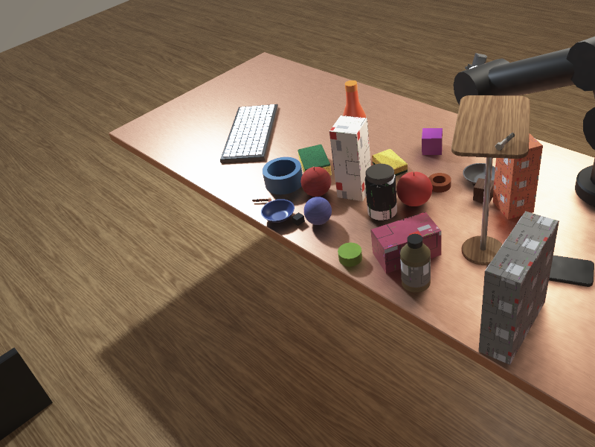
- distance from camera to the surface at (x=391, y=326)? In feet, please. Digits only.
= 7.0
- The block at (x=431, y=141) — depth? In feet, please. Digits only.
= 5.1
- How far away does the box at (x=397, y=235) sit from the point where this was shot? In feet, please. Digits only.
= 4.1
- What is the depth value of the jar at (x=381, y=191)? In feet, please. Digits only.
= 4.4
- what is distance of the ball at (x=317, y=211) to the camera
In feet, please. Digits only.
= 4.6
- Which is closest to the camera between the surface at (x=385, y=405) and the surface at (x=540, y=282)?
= surface at (x=540, y=282)
